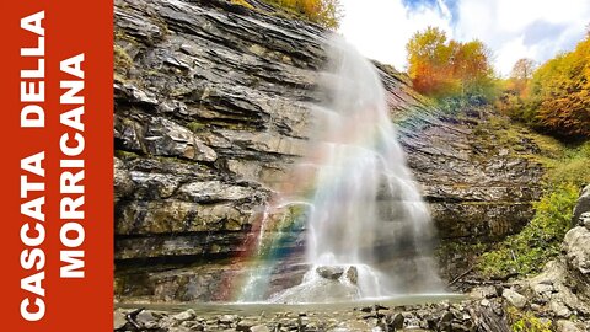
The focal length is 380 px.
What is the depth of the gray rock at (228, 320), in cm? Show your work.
Edge pixels: (218, 319), (237, 319)
Physical size ≈ 38.6 cm
Size in the image = 237 - 218 = 19 px
Distance from the camera = focal length * physical size / size in the image = 380 * 38.6 / 19 = 772.0 cm
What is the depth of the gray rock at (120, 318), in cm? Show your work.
Edge pixels: (118, 309), (119, 327)
Physical size ≈ 33.2 cm
Size in the image = sqrt((119 - 118)^2 + (327 - 309)^2) = 18 px
Distance from the camera = focal length * physical size / size in the image = 380 * 33.2 / 18 = 700.9 cm
